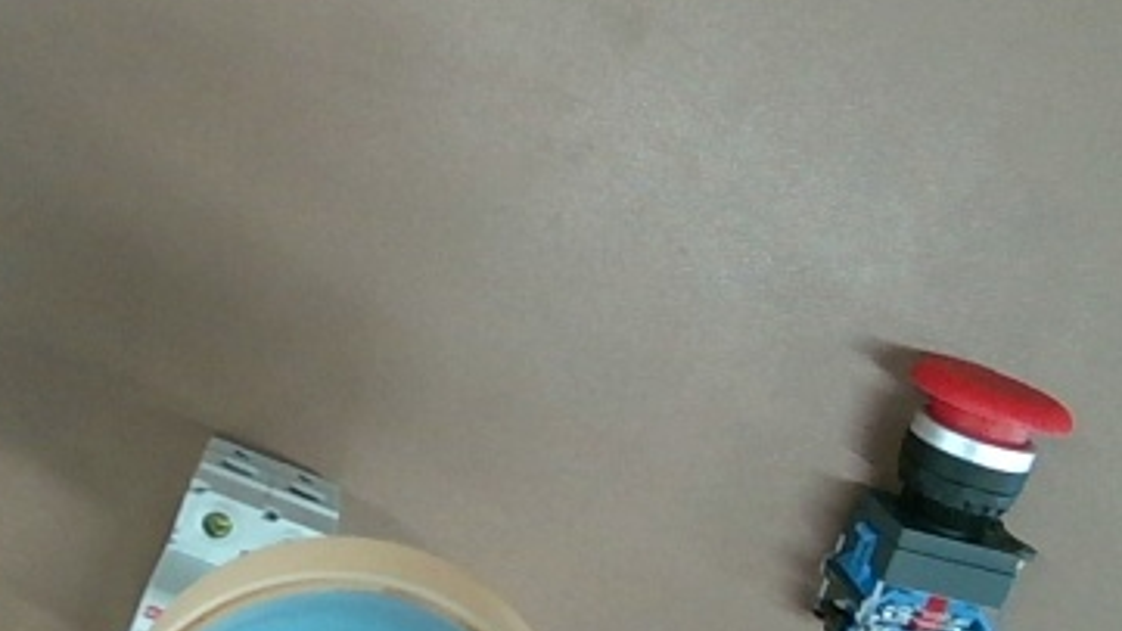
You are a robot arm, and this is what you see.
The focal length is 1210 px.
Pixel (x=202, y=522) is 42 mm above the floor.
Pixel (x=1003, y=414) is 31 mm above the floor.
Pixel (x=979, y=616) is 28 mm above the floor.
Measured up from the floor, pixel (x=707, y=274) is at 0 mm.
